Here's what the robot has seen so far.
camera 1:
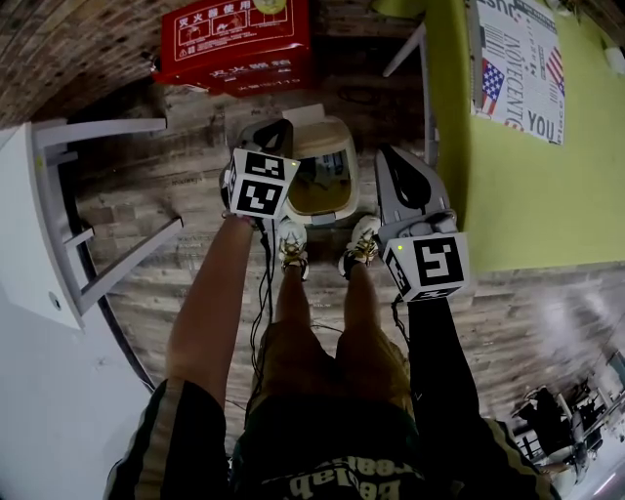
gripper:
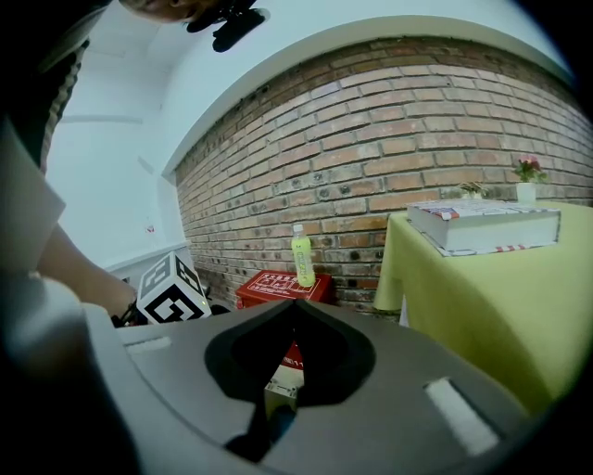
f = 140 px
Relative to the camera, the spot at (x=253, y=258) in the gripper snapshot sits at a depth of 736 millimetres.
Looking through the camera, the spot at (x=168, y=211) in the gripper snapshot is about 1065 millimetres away.
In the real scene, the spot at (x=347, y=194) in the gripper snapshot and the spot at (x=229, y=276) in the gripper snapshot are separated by 909 millimetres, point to point.
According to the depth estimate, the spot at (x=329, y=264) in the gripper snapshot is 540 millimetres from the camera.
